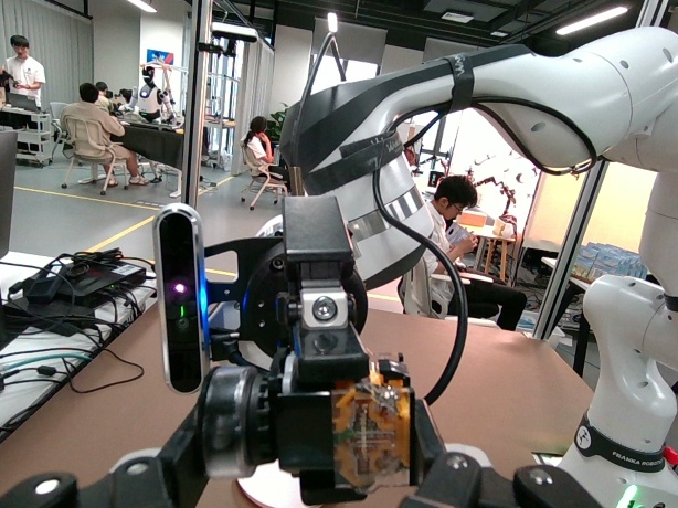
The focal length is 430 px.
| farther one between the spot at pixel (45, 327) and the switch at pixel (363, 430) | The spot at pixel (45, 327). |
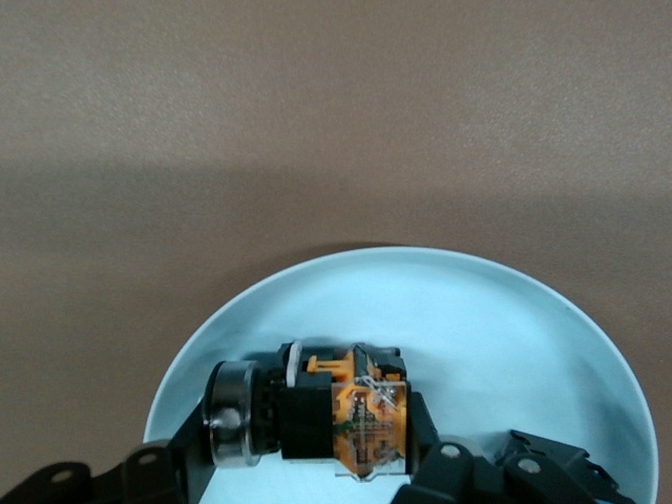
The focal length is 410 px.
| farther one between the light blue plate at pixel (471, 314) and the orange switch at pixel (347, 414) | The light blue plate. |
